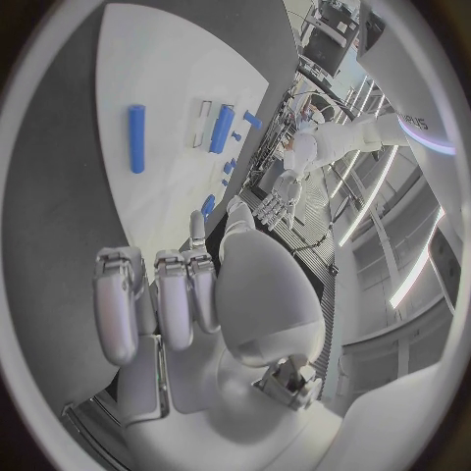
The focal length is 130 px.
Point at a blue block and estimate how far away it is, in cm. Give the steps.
Location: (226, 115)
Opposite edges: (214, 152), (229, 107)
Span in pixels = √((229 − 214)² + (152 − 107)²) = 47 px
Real span ≈ 6.1 cm
Distance = focal length × real span / span in pixels = 130 × 6.1 / 47 = 16.9 cm
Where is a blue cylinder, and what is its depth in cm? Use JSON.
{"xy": [136, 113], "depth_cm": 6.7}
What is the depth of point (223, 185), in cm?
44.8
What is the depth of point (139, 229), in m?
0.166
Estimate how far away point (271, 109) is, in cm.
43.1
